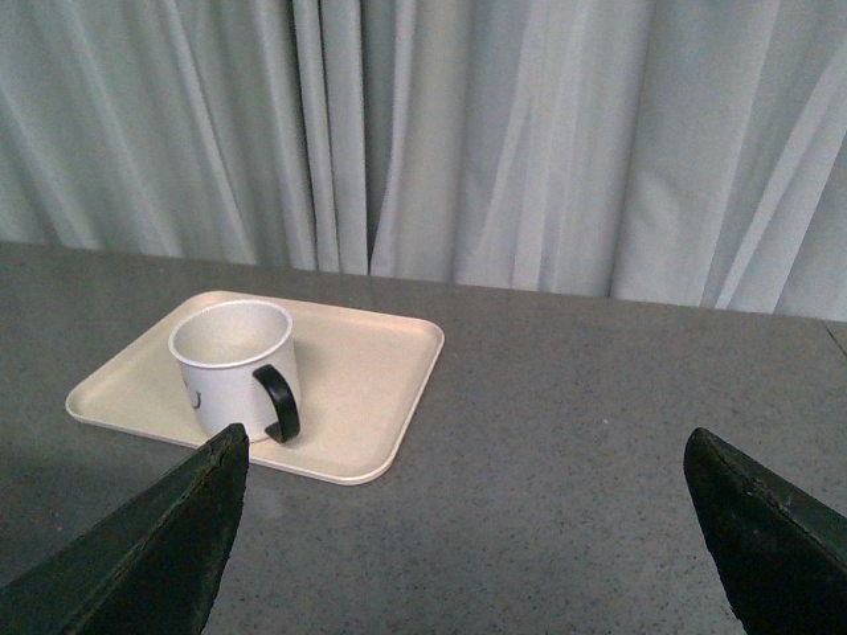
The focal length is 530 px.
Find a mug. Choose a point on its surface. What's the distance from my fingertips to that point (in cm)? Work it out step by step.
Where the fingertips would meet: pixel (465, 442), depth ~ 10.0 cm
Mug: pixel (230, 347), depth ~ 46.5 cm
Forward = object depth - fingertip depth = 46.5 - 10.0 = 36.5 cm
Right of the fingertips ~ -17.8 cm
Down from the fingertips ~ -0.2 cm
Distance = sqrt(forward**2 + right**2 + down**2) = sqrt(36.5**2 + (-17.8)**2 + (-0.2)**2) = 40.6 cm
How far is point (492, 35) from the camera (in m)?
0.48
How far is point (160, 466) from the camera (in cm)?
40.7
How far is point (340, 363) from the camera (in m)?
0.52
